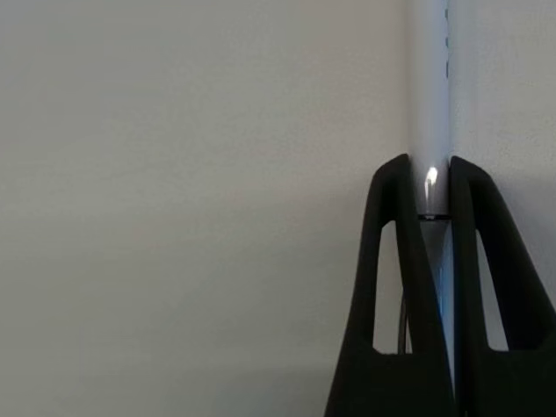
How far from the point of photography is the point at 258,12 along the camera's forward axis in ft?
0.48

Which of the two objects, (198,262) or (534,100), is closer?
(534,100)

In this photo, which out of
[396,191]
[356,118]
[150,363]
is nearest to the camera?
[396,191]

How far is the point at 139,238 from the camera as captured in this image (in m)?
0.16

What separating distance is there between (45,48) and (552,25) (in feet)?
0.45

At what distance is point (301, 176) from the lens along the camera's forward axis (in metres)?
0.14

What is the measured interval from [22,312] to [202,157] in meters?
0.07

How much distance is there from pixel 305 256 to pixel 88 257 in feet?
0.20

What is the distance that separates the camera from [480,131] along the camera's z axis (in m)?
0.12

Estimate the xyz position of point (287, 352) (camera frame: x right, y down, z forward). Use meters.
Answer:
(0.003, 0.035, 0.139)

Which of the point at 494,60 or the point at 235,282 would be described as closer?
the point at 494,60

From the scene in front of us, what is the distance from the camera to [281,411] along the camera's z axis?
139 mm

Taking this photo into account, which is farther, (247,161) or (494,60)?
(247,161)

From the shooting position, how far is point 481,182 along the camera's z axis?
4.07 inches

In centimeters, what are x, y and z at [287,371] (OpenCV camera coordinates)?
(0.3, 3.9, 13.8)

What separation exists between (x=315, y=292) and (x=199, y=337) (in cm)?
3.3

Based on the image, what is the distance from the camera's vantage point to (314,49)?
13.9 cm

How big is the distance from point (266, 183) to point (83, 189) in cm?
5.3

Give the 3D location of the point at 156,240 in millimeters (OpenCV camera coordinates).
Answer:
(-30, 8, 155)

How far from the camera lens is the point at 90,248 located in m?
0.16

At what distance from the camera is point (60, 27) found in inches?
6.71

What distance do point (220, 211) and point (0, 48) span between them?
0.09 m

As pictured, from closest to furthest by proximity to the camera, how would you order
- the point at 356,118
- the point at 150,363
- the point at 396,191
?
the point at 396,191 < the point at 356,118 < the point at 150,363
